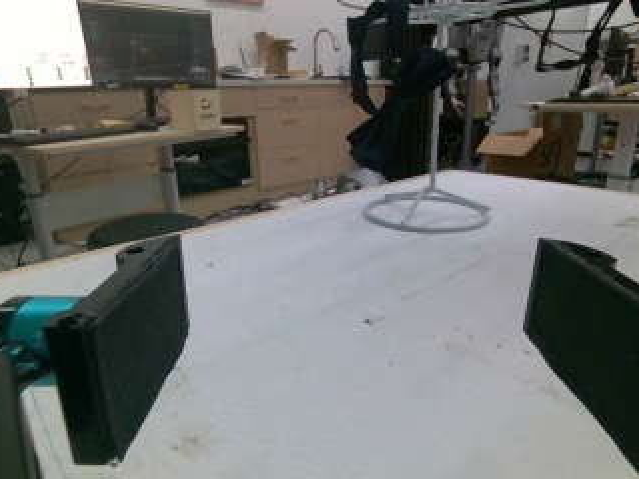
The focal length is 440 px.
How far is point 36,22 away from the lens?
1.42m

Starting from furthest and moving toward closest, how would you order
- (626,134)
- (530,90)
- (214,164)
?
(530,90) → (214,164) → (626,134)

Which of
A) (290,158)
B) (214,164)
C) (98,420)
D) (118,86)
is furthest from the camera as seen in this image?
(290,158)

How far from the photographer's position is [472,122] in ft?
11.21

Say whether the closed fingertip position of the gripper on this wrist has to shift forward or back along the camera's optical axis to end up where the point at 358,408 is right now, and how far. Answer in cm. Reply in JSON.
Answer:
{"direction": "forward", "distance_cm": 8.1}

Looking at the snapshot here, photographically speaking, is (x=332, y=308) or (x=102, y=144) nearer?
(x=332, y=308)

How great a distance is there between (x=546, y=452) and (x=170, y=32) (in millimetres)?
2028

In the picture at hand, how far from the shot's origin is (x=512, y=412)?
0.19m

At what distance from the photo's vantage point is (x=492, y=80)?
3502mm

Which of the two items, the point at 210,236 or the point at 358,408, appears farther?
the point at 210,236

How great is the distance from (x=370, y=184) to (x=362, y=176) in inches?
3.45

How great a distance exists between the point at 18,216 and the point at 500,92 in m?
3.70

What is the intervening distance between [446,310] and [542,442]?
111 millimetres

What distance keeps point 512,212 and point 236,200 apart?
2.60m

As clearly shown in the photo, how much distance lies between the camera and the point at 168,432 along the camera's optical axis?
18.2 cm

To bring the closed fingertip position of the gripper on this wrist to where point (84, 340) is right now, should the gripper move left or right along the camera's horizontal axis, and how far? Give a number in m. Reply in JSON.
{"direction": "left", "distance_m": 0.042}

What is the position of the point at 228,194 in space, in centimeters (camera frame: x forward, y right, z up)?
(291.0, -61.2, 30.2)

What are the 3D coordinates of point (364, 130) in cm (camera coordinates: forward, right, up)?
(39.7, 4.1, 9.9)

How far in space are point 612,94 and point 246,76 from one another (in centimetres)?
204.4

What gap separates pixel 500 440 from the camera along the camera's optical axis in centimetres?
17.6

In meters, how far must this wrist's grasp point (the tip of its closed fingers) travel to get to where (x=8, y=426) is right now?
0.08

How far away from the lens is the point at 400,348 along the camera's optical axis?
9.44 inches

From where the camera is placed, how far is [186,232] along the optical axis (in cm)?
44.0

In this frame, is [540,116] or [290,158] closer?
[540,116]

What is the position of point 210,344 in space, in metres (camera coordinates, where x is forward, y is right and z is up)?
(0.246, -0.062, -0.060)

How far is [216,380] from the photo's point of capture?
216 millimetres

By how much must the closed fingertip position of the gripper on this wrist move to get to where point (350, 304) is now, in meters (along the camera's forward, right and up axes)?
(0.176, 0.012, -0.036)
